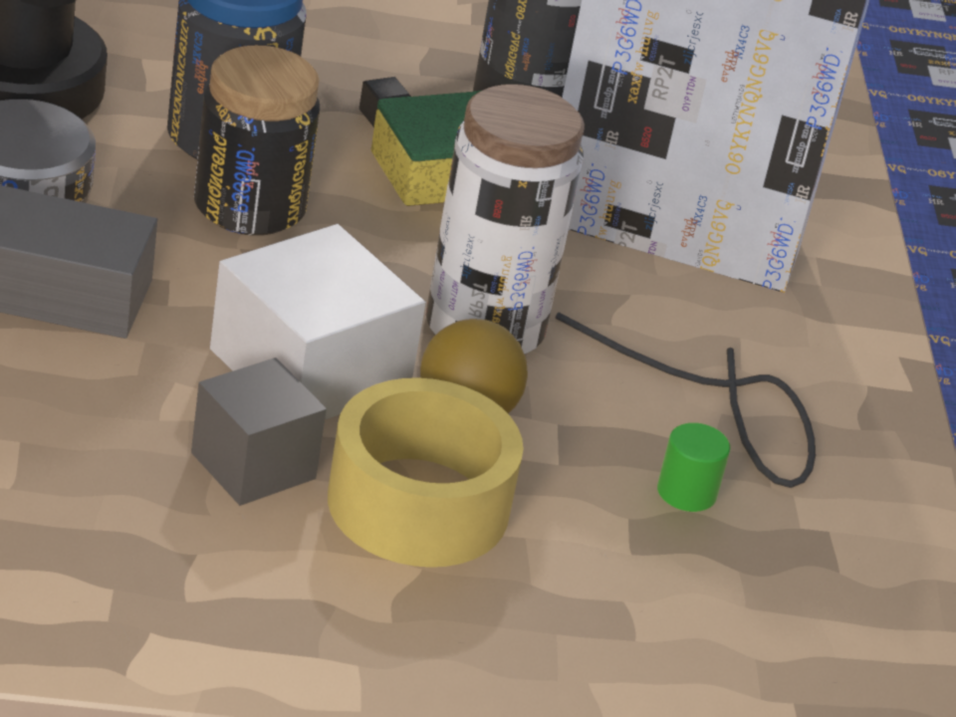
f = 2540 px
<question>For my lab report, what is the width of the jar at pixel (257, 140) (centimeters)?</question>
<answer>7 centimeters</answer>
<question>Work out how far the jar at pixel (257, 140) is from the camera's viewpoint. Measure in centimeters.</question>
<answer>I'd estimate 149 centimeters.</answer>
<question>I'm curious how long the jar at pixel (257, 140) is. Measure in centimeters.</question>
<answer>I'd put the jar at pixel (257, 140) at 11 centimeters.</answer>
